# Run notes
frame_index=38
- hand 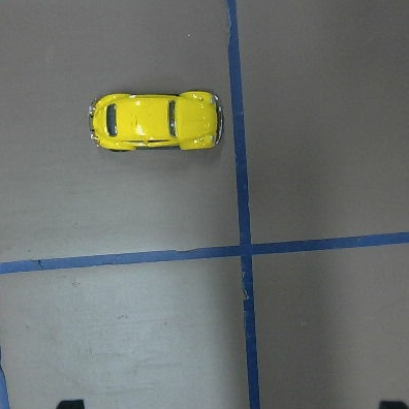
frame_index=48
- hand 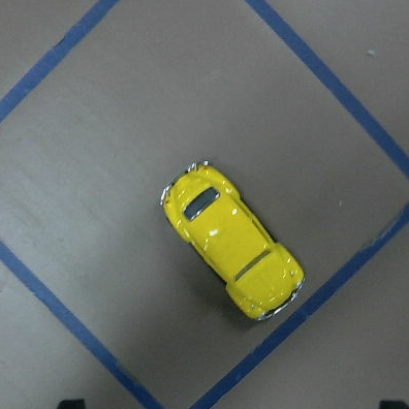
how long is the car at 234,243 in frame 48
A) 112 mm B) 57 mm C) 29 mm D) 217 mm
A) 112 mm
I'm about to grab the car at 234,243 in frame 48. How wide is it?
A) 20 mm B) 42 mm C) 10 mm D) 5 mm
B) 42 mm
